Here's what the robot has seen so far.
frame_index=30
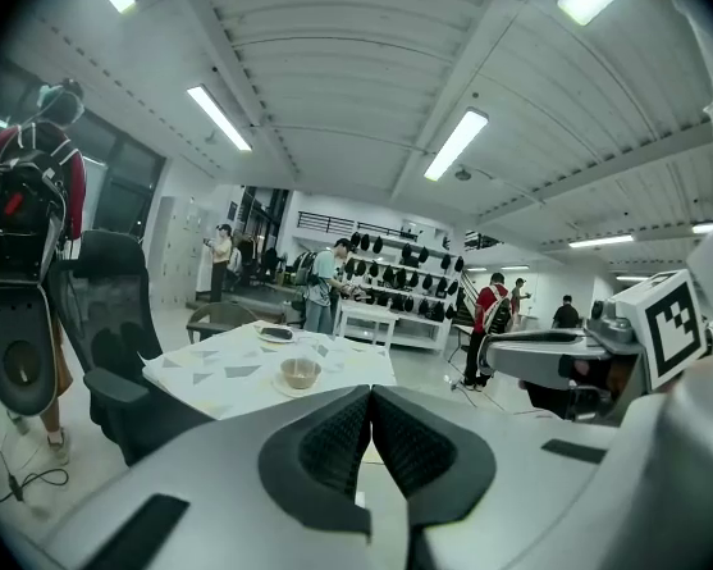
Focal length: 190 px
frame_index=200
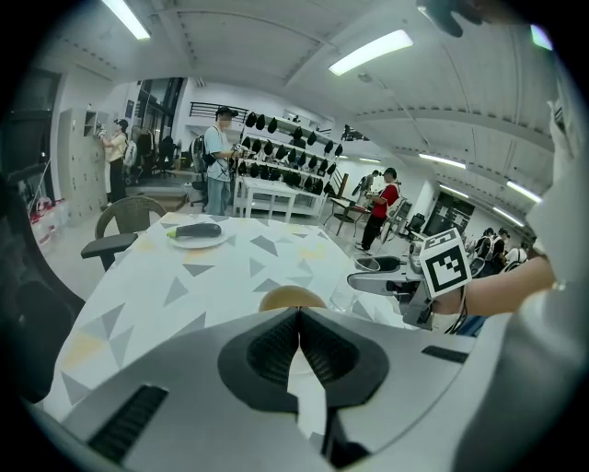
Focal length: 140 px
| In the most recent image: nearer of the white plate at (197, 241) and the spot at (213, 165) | the white plate at (197, 241) |
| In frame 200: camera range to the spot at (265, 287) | 30 cm |
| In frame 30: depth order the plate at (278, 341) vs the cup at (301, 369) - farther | the plate |
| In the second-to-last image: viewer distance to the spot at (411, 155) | 210 cm |
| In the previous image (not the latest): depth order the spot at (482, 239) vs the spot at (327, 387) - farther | the spot at (482, 239) |
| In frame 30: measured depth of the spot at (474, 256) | 435 cm |
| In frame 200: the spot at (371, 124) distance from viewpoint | 271 cm |
